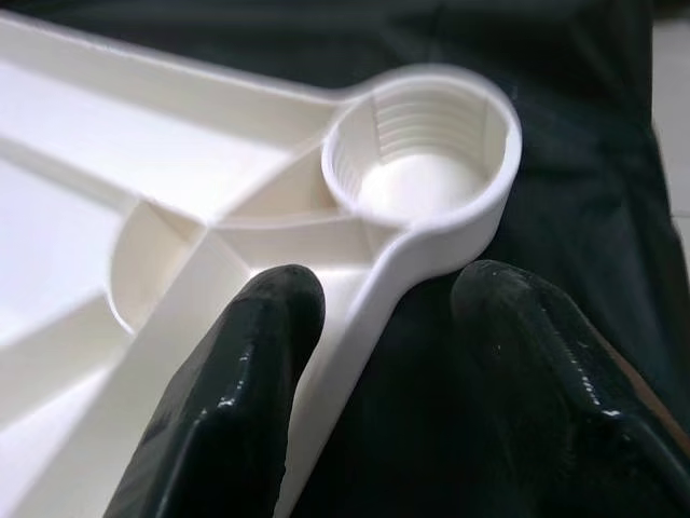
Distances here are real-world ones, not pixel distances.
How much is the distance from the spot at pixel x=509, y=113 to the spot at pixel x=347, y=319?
My estimate is 7.4 centimeters.
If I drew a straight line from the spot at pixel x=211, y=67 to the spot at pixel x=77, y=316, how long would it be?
~12.0 centimeters
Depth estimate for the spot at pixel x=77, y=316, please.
The spot at pixel x=77, y=316 sits about 13.3 centimeters away.
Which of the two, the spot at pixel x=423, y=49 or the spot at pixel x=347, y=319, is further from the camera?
The farther one is the spot at pixel x=423, y=49.
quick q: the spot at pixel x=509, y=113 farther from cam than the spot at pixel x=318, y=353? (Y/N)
Y
